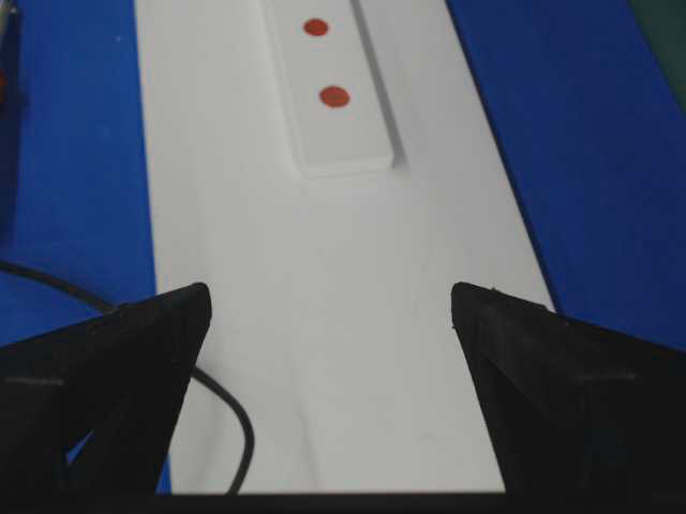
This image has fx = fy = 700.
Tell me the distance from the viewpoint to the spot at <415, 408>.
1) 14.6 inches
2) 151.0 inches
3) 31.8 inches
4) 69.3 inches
1)
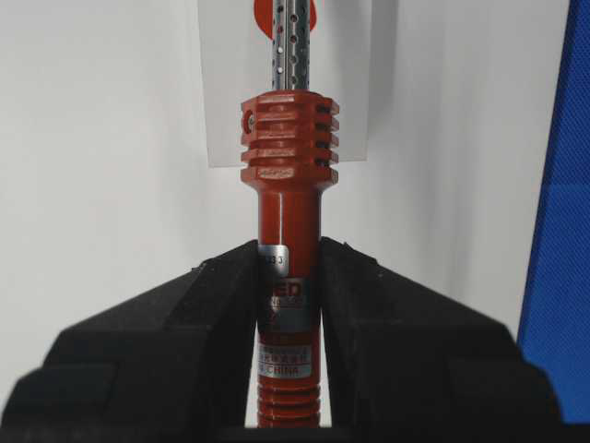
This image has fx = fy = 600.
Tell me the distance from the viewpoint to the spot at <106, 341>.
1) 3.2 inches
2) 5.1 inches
1)
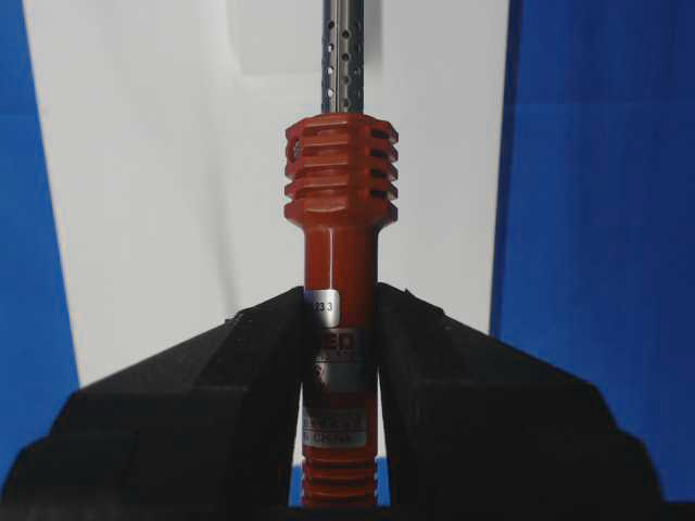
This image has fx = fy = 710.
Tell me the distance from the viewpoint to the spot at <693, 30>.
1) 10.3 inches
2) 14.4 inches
2)
